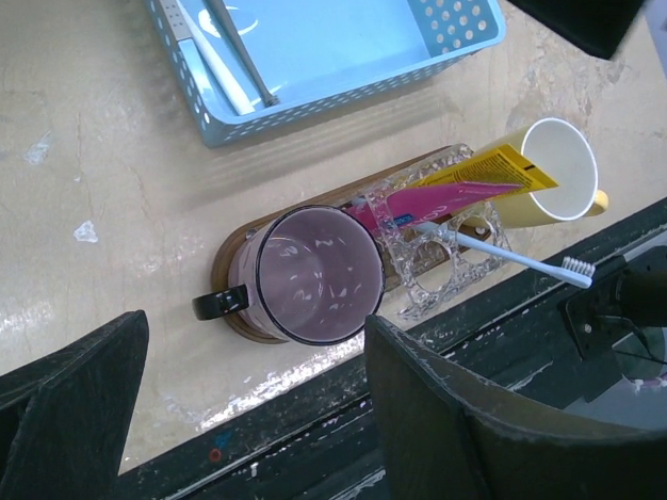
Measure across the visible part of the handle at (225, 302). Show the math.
Actual size ~ 3.4 cm
Edges: (194, 311), (248, 296)
Apparent size = sqrt((248 - 194)**2 + (311 - 296)**2) = 56 px
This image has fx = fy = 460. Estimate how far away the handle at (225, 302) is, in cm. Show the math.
Depth = focal length * actual size / apparent size = 460 * 3.4 / 56 = 27.9 cm
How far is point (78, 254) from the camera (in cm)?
34.7
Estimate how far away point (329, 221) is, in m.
0.31
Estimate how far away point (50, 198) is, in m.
0.34
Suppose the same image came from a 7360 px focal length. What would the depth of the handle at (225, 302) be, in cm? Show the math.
Depth = focal length * actual size / apparent size = 7360 * 3.4 / 56 = 446.9 cm
